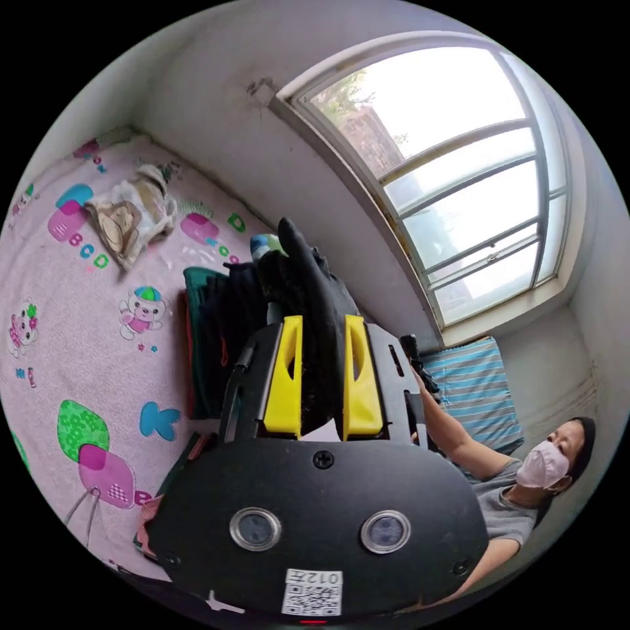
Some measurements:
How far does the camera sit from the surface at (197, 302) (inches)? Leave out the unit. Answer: 13.0
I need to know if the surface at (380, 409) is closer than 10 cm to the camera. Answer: Yes.
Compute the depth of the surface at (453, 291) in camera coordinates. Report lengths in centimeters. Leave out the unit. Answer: 156.4
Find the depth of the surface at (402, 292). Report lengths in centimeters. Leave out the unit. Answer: 125.3
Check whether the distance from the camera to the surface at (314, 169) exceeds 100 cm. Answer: No.
